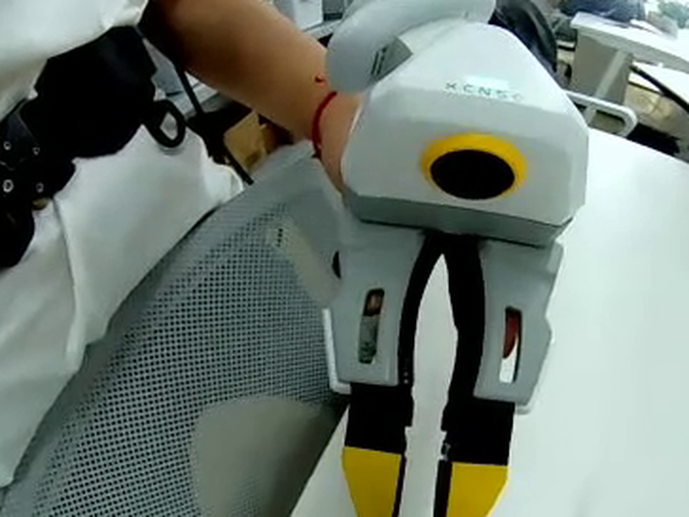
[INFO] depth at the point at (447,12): 10.3 centimeters
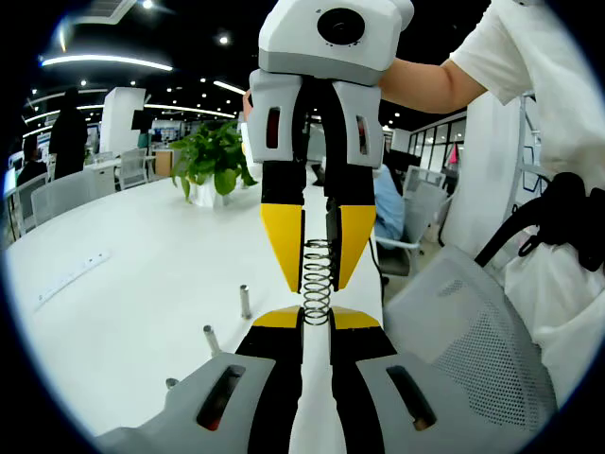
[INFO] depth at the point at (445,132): 363.7 centimeters
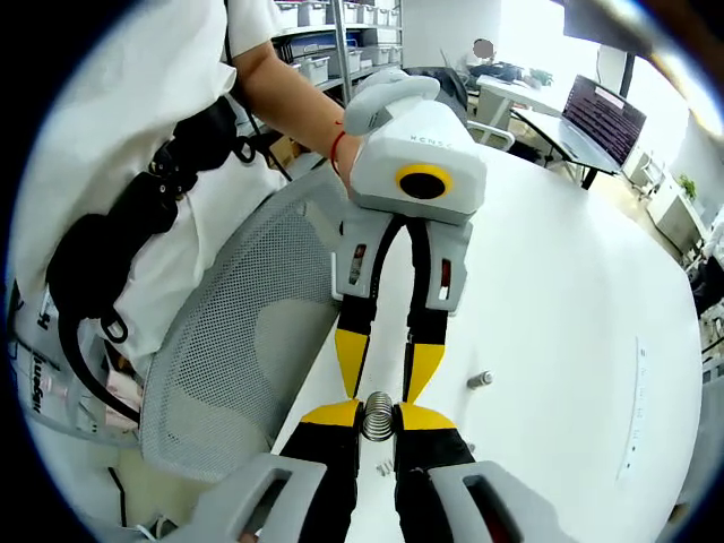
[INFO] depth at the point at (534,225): 38.7 centimeters
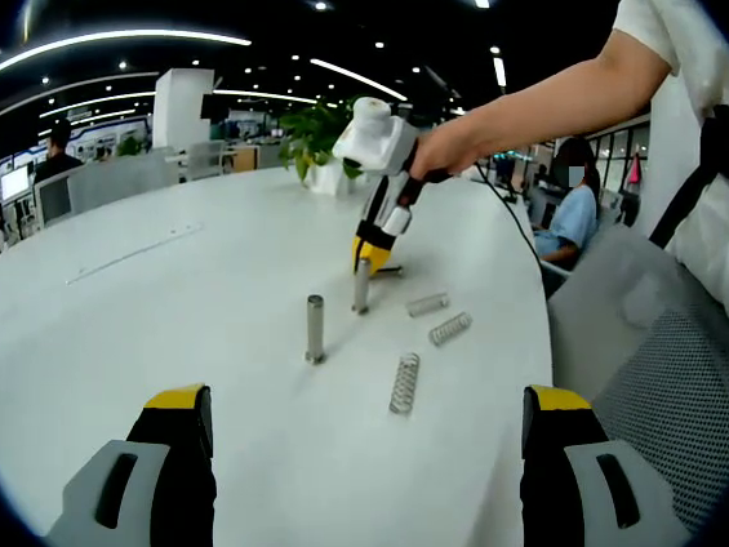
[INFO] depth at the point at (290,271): 33.6 centimeters
